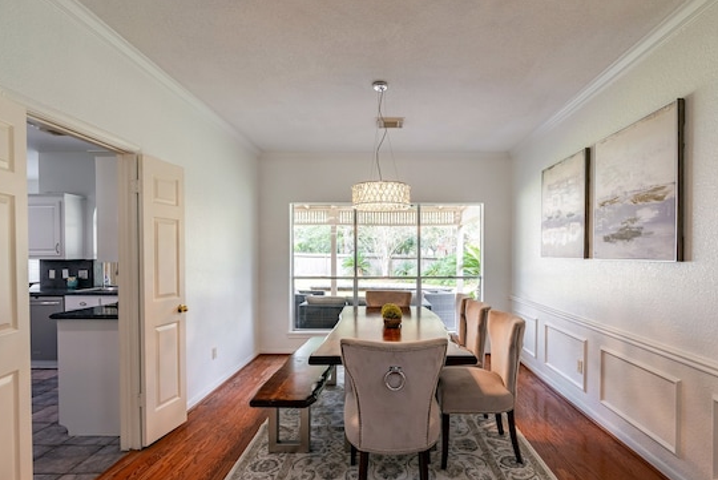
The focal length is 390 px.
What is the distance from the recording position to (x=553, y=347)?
356 cm

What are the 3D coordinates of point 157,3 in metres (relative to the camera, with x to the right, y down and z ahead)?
(-1.04, -1.23, 2.16)

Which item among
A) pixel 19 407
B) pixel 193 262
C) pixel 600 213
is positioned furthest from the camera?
pixel 193 262

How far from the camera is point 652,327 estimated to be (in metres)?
2.26

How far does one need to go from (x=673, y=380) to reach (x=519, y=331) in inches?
33.9

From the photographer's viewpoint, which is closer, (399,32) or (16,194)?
(16,194)

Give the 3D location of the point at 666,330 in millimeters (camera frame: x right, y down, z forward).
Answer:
(1805, 530, 2138)

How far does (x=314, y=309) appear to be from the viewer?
5145 millimetres

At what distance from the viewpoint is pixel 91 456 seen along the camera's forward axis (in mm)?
2595

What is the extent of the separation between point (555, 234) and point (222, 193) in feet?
10.7

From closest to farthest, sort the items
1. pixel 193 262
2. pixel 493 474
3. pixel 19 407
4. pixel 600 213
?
pixel 19 407, pixel 493 474, pixel 600 213, pixel 193 262

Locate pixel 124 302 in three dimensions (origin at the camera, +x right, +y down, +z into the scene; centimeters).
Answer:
(-155, 42, 268)

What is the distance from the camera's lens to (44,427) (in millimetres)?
3037

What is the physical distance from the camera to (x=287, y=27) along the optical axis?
2310 mm

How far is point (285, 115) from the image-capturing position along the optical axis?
3728mm

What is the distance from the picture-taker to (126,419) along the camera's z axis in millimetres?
2668

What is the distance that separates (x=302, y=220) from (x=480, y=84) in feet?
9.67

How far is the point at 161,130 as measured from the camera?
3019 millimetres

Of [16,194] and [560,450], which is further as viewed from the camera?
[560,450]

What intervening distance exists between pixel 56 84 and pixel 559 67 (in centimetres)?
302

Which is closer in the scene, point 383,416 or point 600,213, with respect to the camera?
point 383,416

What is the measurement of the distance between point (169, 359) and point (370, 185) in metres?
2.06

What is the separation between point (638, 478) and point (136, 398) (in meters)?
3.20
